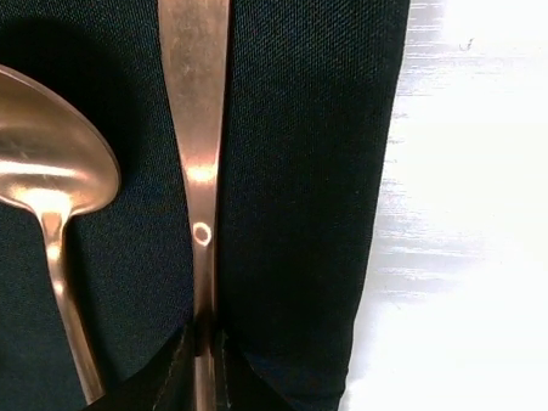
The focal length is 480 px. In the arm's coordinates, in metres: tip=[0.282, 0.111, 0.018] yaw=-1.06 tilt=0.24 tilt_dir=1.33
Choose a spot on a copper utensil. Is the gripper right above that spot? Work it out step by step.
Copper utensil: at (192, 13)
Going straight down, the gripper lands at: (204, 338)
Error right in the picture ≈ 0.001 m
Error up in the picture ≈ 0.091 m
Picture right, in the arm's axes = (cos(yaw), sin(yaw)) = (cos(-1.06), sin(-1.06)) = (0.489, -0.872)
Picture up, in the arm's axes = (-sin(yaw), cos(yaw)) = (0.872, 0.489)
Move = error right · picture right + error up · picture up = 0.001 · (0.489, -0.872) + 0.091 · (0.872, 0.489) = (0.080, 0.044) m
Goal = tip + move = (0.282, 0.111) + (0.080, 0.044) = (0.362, 0.155) m
Length of the move = √(0.080² + 0.044²) = 0.091 m
Lined up (within 0.02 m)? 0.091 ≥ 0.02, so no
